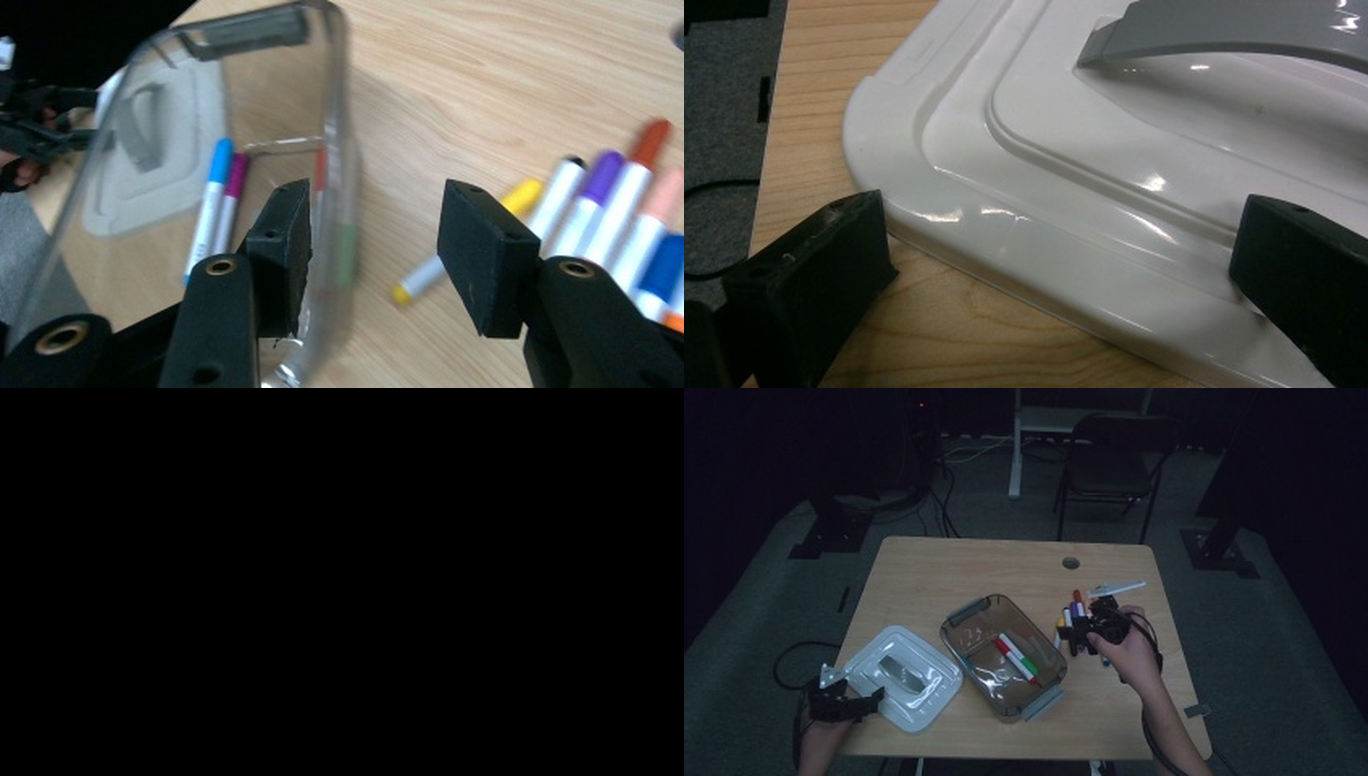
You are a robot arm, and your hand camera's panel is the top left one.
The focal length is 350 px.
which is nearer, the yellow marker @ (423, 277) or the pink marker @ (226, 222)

The yellow marker.

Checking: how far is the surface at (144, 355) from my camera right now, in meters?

The camera is 0.062 m from the surface at (144, 355).

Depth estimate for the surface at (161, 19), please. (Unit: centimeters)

Around 83.2 cm.

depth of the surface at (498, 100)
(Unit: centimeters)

Estimated at 31.0 cm.

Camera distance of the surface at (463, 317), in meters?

The depth is 0.240 m.

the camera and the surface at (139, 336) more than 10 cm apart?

no

